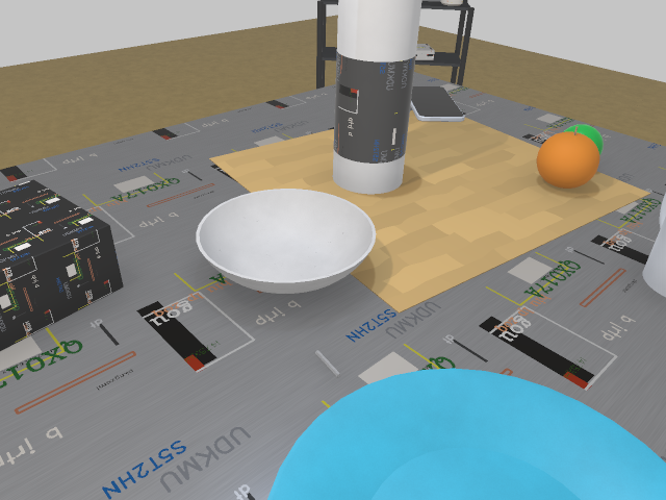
- how far apart the bowl at (285, 240) and the phone at (434, 105)
(A) 25cm
(B) 47cm
- (B)
- How much distance separates the camera from the bowl at (285, 240)?
(A) 57cm
(B) 82cm
- (A)
- Who's closer to the camera, the spot at pixel (453, 382) or the phone at (434, 105)?
(A) the spot at pixel (453, 382)
(B) the phone at (434, 105)
- (A)
- Tell me how far into the scene the spot at pixel (148, 170) sits, measured from the camera.
(A) 43cm
(B) 71cm
(C) 27cm
(D) 115cm
- (B)
- What's the distance between the spot at pixel (453, 382) and the spot at pixel (101, 461)?
(A) 4cm
(B) 7cm
(C) 13cm
(D) 24cm
- (D)
- How far are the spot at pixel (148, 170) and the spot at pixel (343, 410) from each other?
(A) 96cm
(B) 46cm
- (B)
- Depth-wise, which is further back, the spot at pixel (332, 445) or the spot at pixel (310, 248)?
(A) the spot at pixel (332, 445)
(B) the spot at pixel (310, 248)
- (B)
